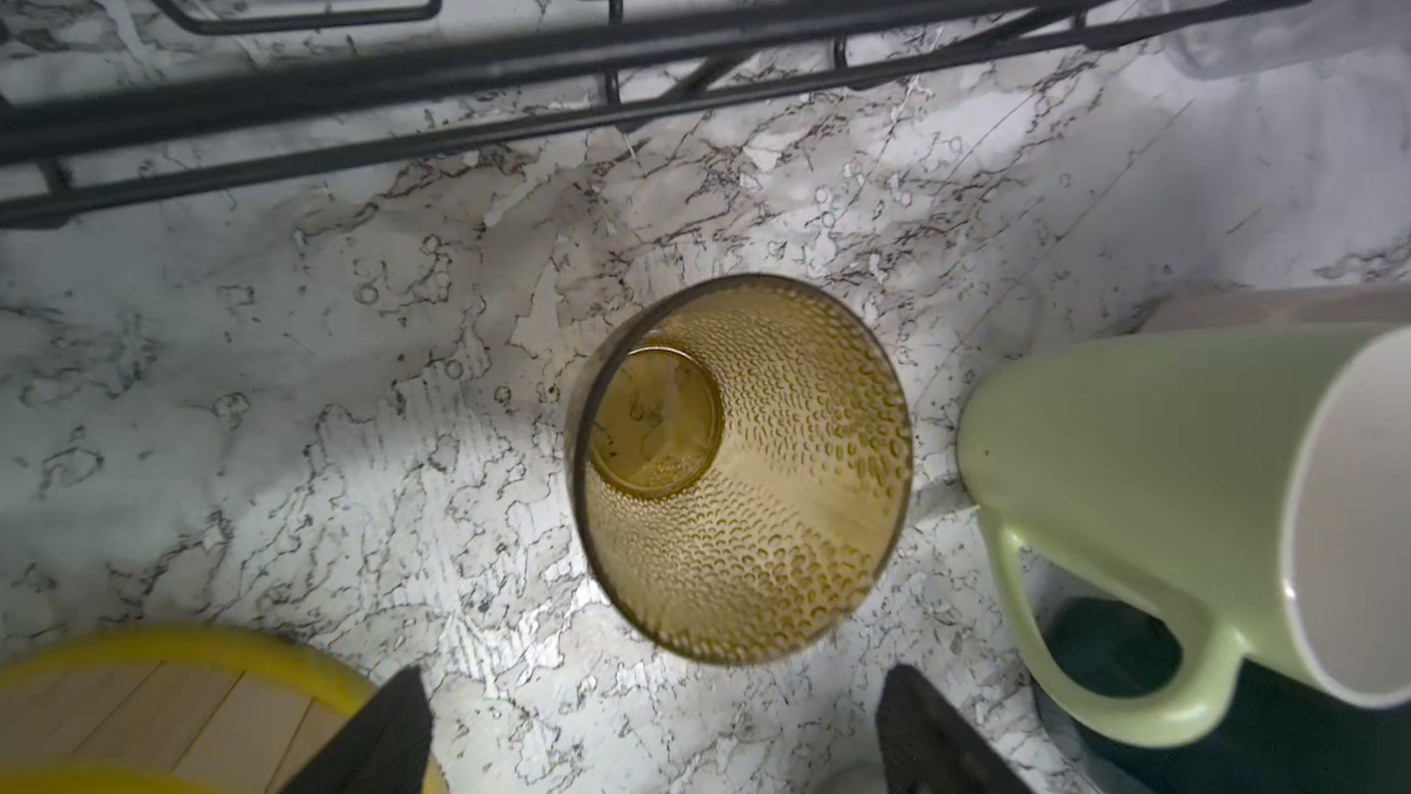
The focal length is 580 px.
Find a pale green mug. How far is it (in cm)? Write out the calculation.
Location: (1227, 471)
Opposite edges: (1203, 331), (1221, 718)
Apparent size = √((1221 − 1203)² + (718 − 331)²) = 387 px
Real size ≈ 9.3 cm
Distance from the camera = focal length × real size / apparent size = 580 × 9.3 / 387 = 13.9 cm
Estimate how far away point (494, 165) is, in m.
0.17
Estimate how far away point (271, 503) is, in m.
0.16
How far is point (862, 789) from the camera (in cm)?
7.5
